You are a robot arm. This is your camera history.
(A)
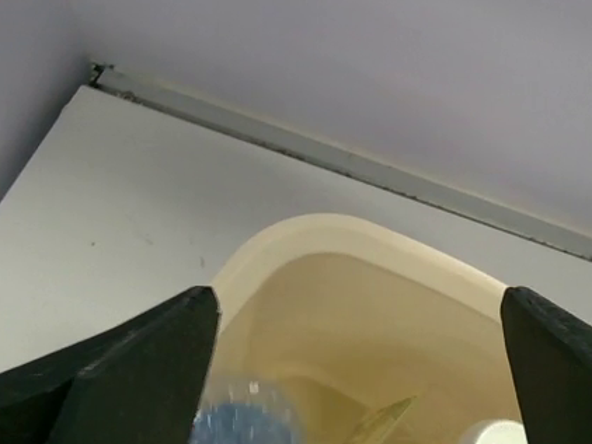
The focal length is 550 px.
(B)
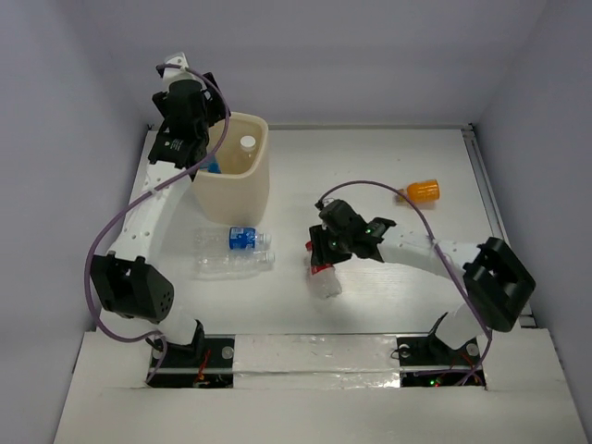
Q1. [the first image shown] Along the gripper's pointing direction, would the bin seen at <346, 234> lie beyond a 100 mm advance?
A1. No

